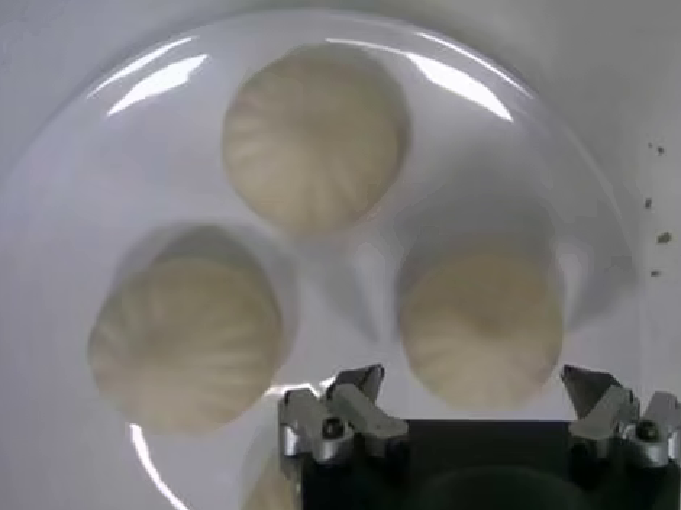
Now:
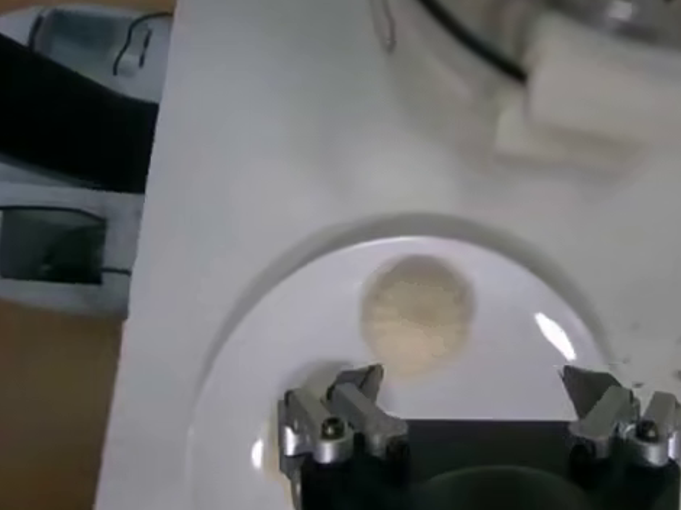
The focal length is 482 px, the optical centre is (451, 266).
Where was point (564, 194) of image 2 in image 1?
out of view
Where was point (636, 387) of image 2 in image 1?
[661, 242]
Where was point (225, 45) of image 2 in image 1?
out of view
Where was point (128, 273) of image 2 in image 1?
hidden
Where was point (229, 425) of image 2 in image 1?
[44, 329]
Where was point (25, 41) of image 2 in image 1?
out of view
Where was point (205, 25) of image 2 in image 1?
out of view
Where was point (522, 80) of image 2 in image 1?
out of view
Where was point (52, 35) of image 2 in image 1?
out of view
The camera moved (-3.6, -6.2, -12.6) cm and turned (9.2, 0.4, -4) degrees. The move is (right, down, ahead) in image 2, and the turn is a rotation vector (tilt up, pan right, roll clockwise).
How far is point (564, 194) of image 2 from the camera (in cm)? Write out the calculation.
In image 1: out of view, so can't triangulate
Depth ≈ 41.0 cm
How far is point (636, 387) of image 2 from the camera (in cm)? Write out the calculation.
In image 1: (661, 242)
Lens distortion: small
Corrected for the turn = (661, 242) rotated by (-9.2, -0.4, 4) degrees = (657, 334)
Shift in y = 334 - 387 = -53 px
Pixels from centre = 334 - 266 = 68 px
Depth = (focal length · move down - pixels from centre · move ahead) / shift = (482 · (-6.2) - 68 · (-12.6)) / (-53) = (-2988.4 - (-856.8)) / (-53) = -2131.6 / (-53) = 40.2 cm
